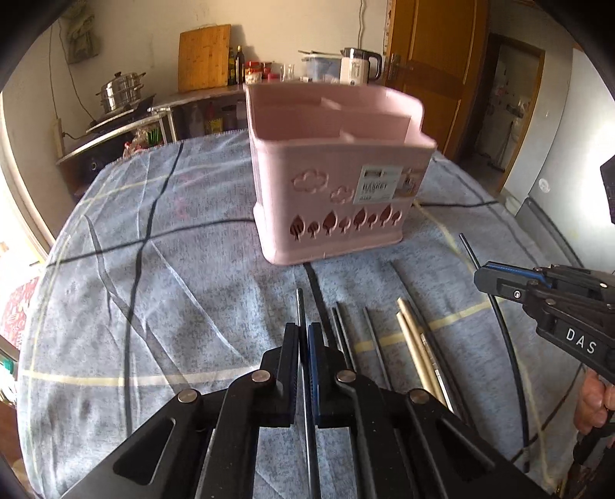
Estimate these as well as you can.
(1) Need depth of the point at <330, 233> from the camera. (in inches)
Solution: About 8.0in.
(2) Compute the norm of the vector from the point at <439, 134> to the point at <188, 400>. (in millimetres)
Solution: About 1879mm.
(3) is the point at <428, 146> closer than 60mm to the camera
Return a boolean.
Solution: False
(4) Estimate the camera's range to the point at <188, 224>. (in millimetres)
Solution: About 232mm.
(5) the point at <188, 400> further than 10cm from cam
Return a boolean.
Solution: False
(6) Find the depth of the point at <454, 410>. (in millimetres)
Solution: About 126mm.
